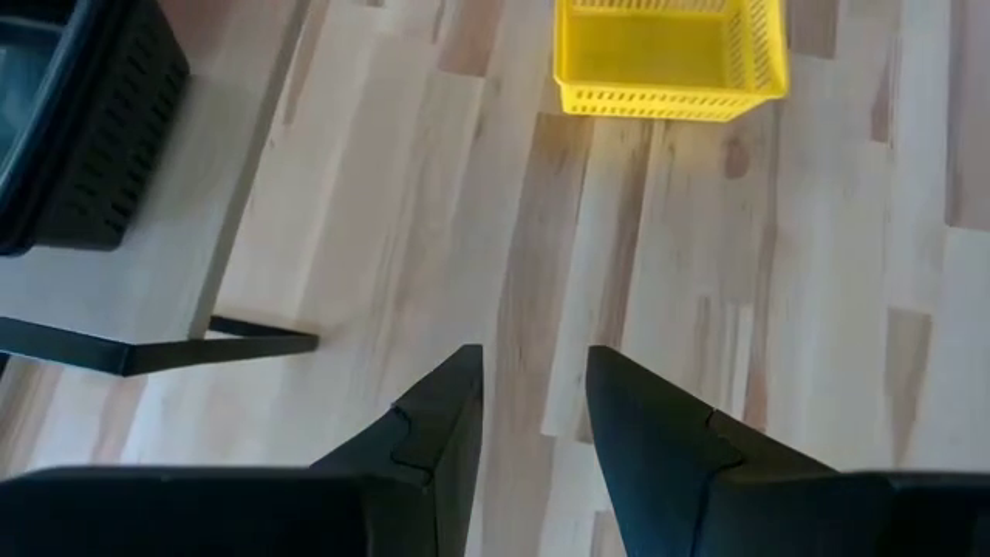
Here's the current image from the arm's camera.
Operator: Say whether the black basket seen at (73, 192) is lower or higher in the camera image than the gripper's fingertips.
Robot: higher
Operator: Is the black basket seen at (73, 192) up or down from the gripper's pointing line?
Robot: up
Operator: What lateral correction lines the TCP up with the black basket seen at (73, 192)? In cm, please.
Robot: left 15.1 cm
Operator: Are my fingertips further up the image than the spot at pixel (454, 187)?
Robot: no
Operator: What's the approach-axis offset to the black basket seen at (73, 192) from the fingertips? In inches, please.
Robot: about 2.6 in
